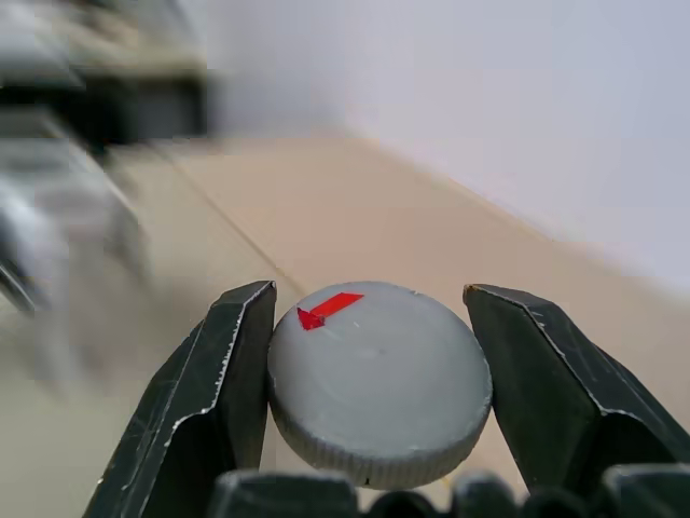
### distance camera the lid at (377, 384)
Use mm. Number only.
80

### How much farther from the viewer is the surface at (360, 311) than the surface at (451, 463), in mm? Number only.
21

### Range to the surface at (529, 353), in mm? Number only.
73

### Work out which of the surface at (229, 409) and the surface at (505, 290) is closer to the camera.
surface at (229, 409)

